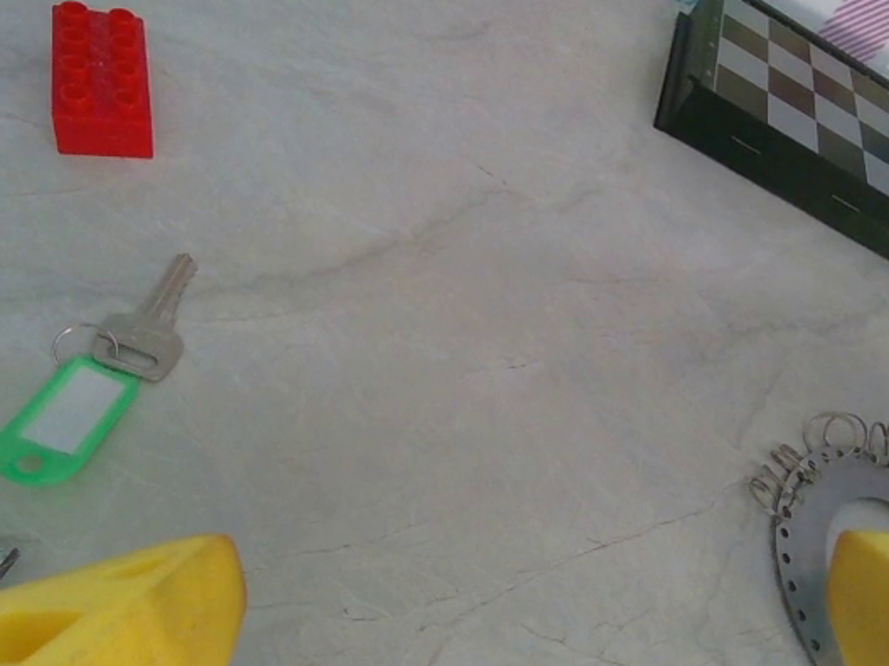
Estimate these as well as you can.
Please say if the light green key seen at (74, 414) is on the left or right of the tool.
left
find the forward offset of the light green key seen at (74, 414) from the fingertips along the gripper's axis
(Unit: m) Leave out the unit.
0.096
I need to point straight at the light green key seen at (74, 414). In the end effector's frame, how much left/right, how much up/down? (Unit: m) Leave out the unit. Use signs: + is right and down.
-0.136, 0.039
